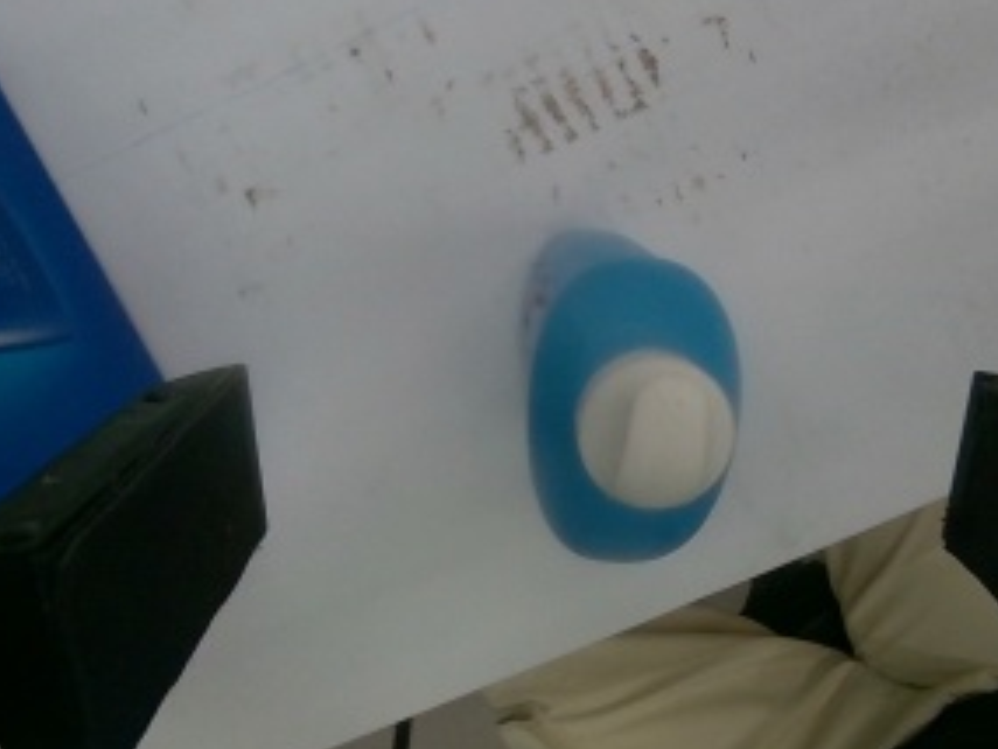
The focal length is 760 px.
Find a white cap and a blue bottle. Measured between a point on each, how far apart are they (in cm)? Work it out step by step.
White cap: at (656, 421), depth: about 14.9 cm
Blue bottle: at (632, 344), depth: about 16.7 cm
Gap in the image plane: about 1.5 cm
Depth gap = 16.7 - 14.9 = 1.8 cm
Straight-line distance = sqrt(gap in the image plane^2 + depth gap^2) = sqrt(1.5^2 + 1.8^2) = 2.3 cm
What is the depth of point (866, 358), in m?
0.35
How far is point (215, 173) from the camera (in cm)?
32.5
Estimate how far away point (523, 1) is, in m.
0.32
